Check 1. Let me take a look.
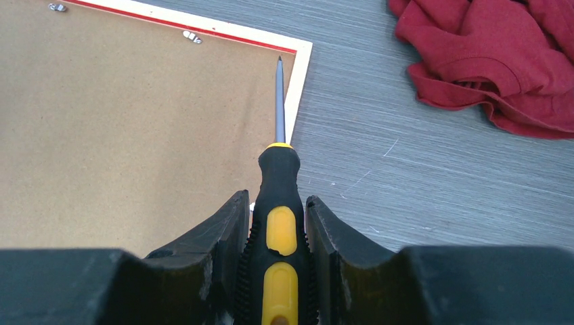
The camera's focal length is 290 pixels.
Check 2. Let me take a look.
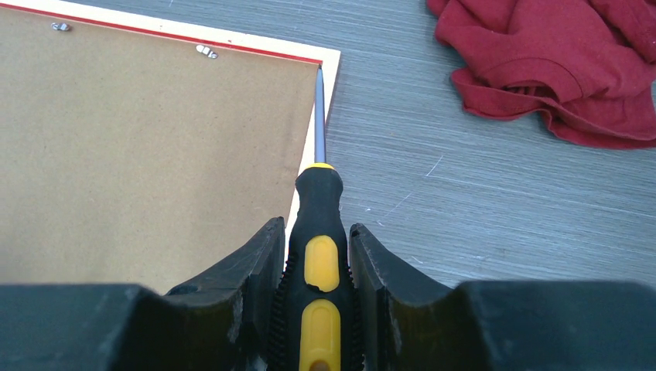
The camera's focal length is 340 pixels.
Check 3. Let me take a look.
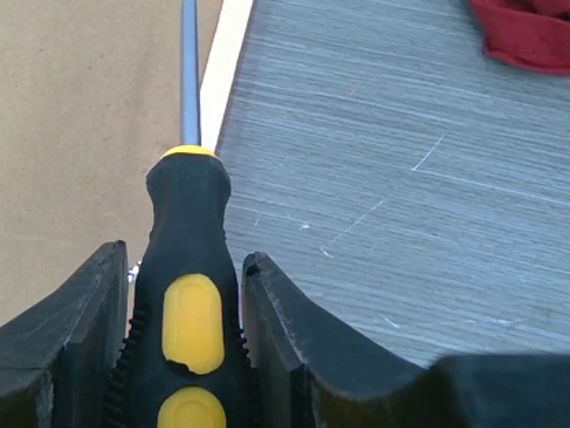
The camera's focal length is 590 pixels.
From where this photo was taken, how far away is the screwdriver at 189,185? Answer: 14.0cm
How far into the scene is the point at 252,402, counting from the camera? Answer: 11.2cm
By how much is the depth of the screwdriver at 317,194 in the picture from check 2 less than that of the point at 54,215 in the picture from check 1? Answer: 15.3cm
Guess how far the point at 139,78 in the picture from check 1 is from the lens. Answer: 32.7cm
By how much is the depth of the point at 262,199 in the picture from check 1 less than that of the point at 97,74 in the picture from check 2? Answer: 21.3cm
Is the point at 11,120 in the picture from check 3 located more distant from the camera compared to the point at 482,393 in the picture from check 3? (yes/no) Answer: Yes
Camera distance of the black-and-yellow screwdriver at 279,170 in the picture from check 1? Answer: 14.1cm
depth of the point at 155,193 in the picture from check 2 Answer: 31.7cm
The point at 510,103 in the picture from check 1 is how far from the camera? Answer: 33.5cm
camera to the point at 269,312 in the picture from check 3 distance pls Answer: 10.6cm
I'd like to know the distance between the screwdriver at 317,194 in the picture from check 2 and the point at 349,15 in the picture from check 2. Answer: 30.8cm
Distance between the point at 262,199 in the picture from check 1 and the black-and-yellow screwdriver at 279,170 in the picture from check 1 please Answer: 1.8cm
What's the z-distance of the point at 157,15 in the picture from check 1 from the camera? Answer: 34.1cm
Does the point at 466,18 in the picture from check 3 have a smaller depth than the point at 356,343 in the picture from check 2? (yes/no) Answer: No
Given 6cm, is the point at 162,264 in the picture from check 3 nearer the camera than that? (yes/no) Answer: No
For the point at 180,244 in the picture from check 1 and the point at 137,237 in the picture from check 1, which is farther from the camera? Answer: The point at 137,237 in the picture from check 1
